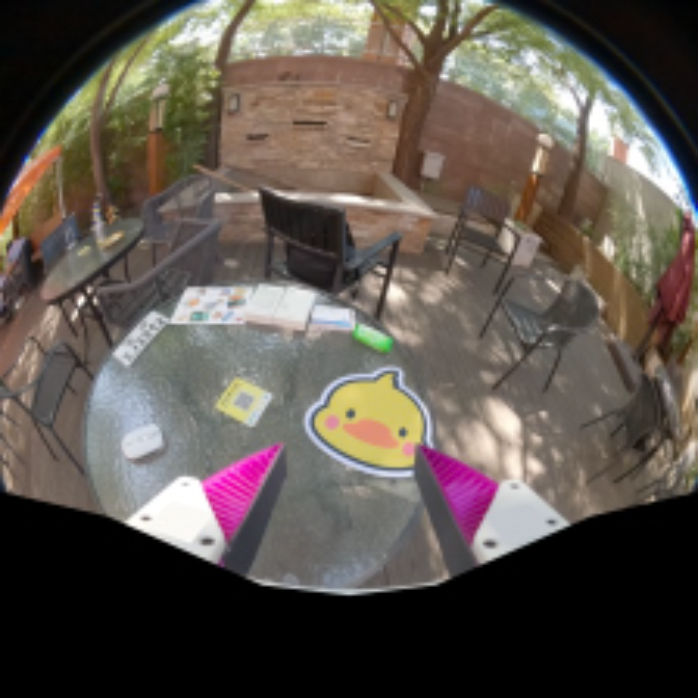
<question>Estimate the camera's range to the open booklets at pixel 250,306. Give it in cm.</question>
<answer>roughly 61.8 centimetres</answer>
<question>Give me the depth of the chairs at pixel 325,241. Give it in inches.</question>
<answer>roughly 40.6 inches</answer>
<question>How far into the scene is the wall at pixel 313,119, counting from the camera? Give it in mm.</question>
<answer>roughly 2721 millimetres</answer>
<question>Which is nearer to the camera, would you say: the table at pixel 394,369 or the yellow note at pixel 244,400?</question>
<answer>the yellow note</answer>
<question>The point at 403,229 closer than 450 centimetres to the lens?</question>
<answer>yes</answer>
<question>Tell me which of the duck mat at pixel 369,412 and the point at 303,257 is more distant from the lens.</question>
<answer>the point at 303,257</answer>
